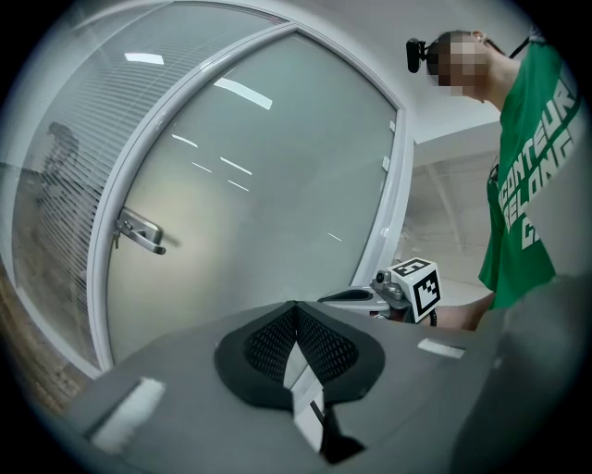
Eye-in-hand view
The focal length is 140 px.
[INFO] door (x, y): x=269, y=214
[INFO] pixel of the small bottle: no small bottle visible
